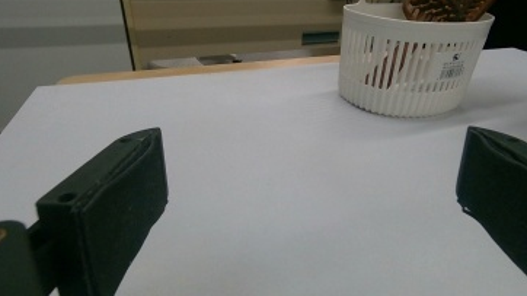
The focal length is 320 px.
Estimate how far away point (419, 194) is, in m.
0.23
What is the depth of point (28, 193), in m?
0.22
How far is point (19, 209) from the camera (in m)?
0.21
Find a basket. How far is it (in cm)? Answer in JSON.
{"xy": [408, 59], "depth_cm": 30.3}
